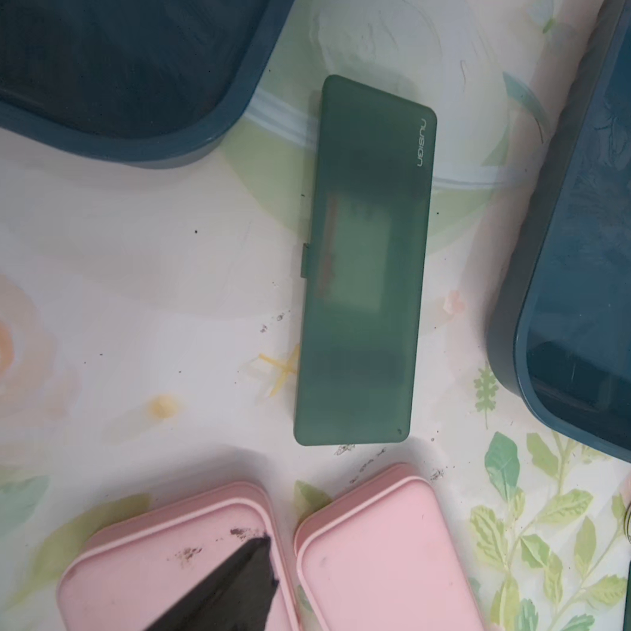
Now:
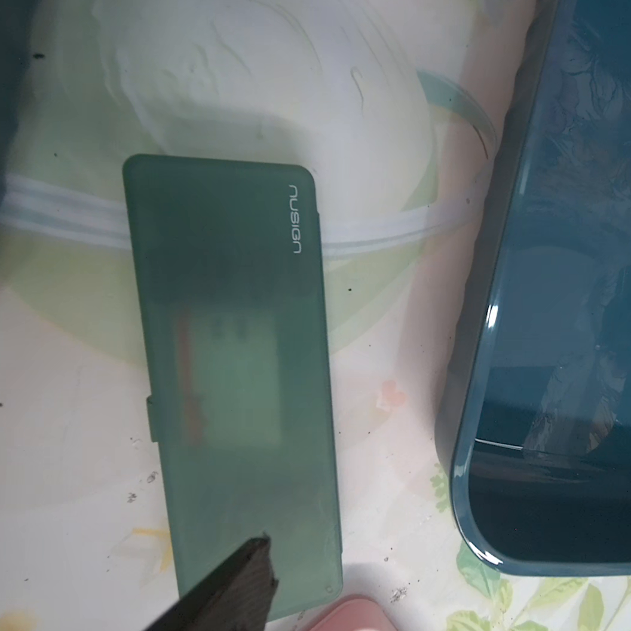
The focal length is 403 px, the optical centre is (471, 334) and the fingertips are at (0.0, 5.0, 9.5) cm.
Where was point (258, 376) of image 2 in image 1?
[373, 254]
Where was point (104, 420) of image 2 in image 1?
[257, 265]
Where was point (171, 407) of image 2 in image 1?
[316, 256]
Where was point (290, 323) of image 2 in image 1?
[402, 220]
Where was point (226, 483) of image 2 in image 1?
[338, 328]
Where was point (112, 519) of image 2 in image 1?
[246, 342]
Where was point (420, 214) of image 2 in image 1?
[492, 171]
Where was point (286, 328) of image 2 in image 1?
[398, 223]
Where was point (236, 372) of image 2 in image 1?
[360, 246]
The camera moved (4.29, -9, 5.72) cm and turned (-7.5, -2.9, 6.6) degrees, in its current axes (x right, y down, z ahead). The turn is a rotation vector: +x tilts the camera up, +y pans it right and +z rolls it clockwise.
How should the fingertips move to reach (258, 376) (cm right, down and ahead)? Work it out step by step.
Match in image 1: (373, 254)
Lens distortion: small
Corrected for the turn = (373, 254) rotated by (7.5, 2.9, -6.6) degrees = (380, 210)
Shift in y = 210 - 376 = -166 px
Pixels from centre = 210 - 334 = -124 px
Depth = (focal length * move down - pixels from centre * move ahead) / shift = (403 * (-9) - (-124) * 5.72) / (-166) = (-3627 - (-709.28)) / (-166) = -2917.72 / (-166) = 17.6 cm
Right of the camera = (x - centre x) * depth / focal length = (258 - 471) * 17.6 / 403 = -9.3 cm
Down from the camera = (y - centre y) * depth / focal length = (376 - 334) * 17.6 / 403 = 1.8 cm
Offset = (right, down, depth) - fingertips = (-9.3, 1.8, 17.6) - (0.0, 5.0, 9.5) = (-9.3, -3.2, 8.1) cm
Is that point where the fingertips would close? no
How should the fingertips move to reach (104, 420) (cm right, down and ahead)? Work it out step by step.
Match in image 1: (257, 265)
Lens distortion: small
Corrected for the turn = (257, 265) rotated by (7.5, 2.9, -6.6) degrees = (268, 236)
Shift in y = 236 - 420 = -184 px
Pixels from centre = 236 - 334 = -98 px
Depth = (focal length * move down - pixels from centre * move ahead) / shift = (403 * (-9) - (-98) * 5.72) / (-184) = (-3627 - (-560.56)) / (-184) = -3066.44 / (-184) = 16.7 cm
Right of the camera ≈ -15.2 cm
Down from the camera ≈ 3.4 cm
Offset = (right, down, depth) - fingertips = (-15.2, 3.4, 16.7) - (0.0, 5.0, 9.5) = (-15.2, -1.6, 7.2) cm
Is that point where the fingertips would close? no
